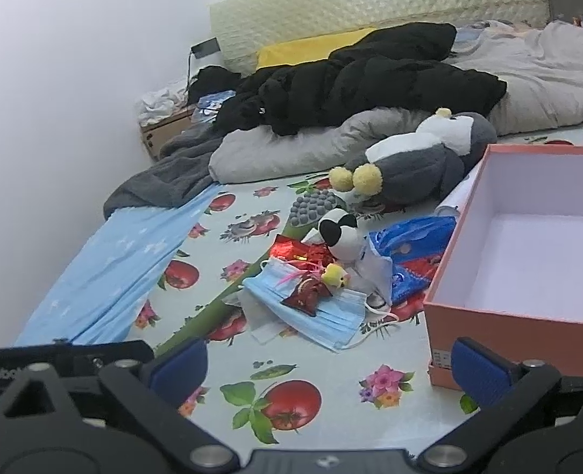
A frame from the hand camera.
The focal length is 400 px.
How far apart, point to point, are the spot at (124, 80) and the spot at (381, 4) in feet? about 4.6 feet
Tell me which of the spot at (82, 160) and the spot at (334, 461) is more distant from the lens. the spot at (82, 160)
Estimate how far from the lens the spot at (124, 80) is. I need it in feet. about 6.1 feet
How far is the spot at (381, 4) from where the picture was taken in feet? about 5.8 feet
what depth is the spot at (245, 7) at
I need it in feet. about 6.3 feet
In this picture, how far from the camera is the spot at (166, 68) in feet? about 6.9 feet
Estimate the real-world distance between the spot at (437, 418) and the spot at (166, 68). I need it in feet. about 7.4 feet
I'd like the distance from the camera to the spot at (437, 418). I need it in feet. about 1.1 feet
